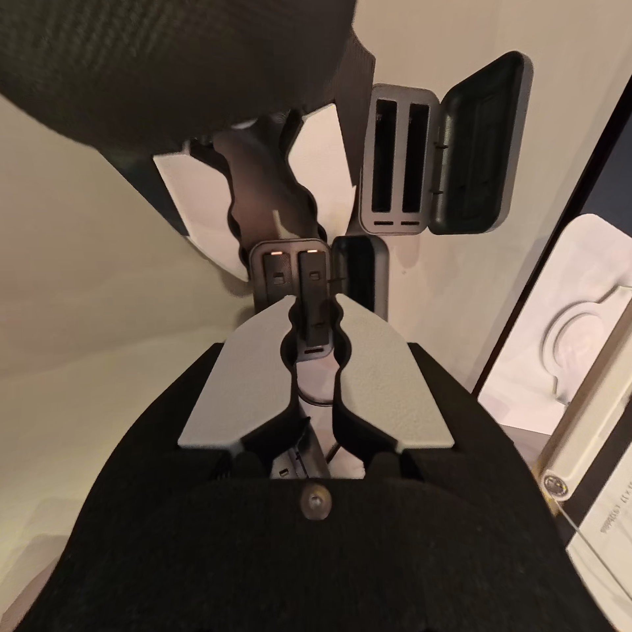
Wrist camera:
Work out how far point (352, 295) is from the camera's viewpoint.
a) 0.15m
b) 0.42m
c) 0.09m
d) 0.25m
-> a
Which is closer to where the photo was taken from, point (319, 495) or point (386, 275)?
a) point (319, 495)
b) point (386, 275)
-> a
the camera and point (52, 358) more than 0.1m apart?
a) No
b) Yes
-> b
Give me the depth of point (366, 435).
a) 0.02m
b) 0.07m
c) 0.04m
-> b
